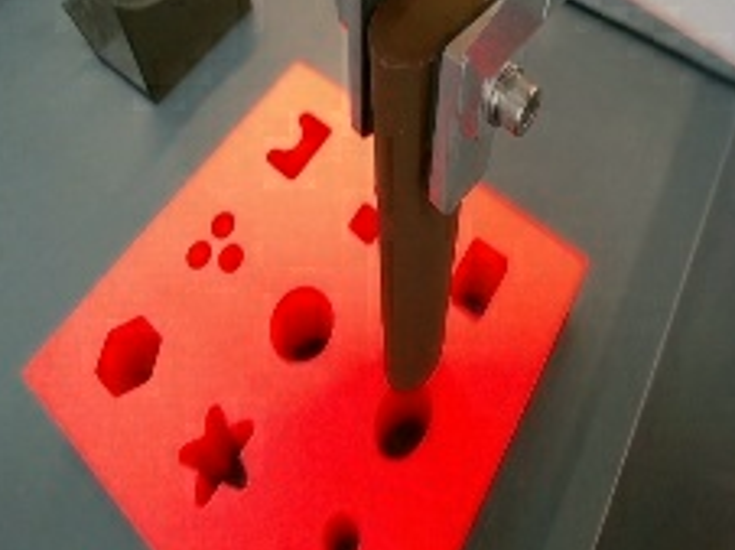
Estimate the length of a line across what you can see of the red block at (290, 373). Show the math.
Actual span ≈ 22.9 cm
Edges: (120, 258), (479, 501)
Apparent span = √((479 − 120)² + (501 − 258)²) = 434 px
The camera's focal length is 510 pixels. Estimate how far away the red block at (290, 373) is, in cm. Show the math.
Distance = focal length × actual span ÷ apparent span = 510 × 22.9 ÷ 434 = 26.9 cm
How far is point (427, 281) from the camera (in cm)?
17.7
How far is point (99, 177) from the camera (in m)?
0.398
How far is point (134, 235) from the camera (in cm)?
37.3
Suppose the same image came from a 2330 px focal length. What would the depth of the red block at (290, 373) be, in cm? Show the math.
Distance = focal length × actual span ÷ apparent span = 2330 × 22.9 ÷ 434 = 122.9 cm
